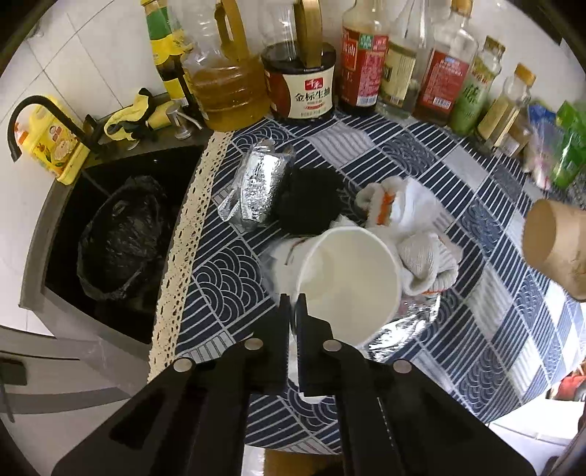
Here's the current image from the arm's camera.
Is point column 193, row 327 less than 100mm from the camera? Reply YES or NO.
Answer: NO
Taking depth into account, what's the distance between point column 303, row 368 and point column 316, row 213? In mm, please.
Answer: 164
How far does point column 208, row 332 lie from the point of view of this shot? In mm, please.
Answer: 217
